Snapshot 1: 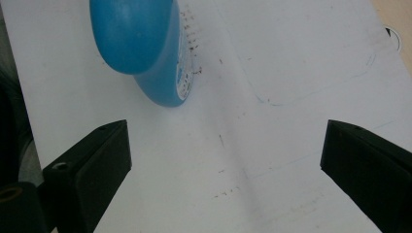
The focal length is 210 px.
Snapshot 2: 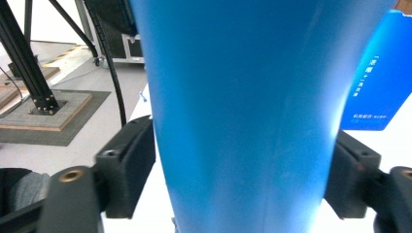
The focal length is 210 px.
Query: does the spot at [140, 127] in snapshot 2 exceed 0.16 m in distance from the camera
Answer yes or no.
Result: No.
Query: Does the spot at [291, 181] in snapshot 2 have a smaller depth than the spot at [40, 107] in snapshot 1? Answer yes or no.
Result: Yes.
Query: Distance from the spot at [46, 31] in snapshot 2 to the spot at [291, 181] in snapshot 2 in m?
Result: 3.159
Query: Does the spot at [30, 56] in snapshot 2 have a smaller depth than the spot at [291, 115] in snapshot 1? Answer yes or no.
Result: No.
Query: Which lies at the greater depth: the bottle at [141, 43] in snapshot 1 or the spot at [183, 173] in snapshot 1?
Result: spot at [183, 173] in snapshot 1
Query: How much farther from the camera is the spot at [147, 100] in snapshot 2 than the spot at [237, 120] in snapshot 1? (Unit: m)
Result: 0.094
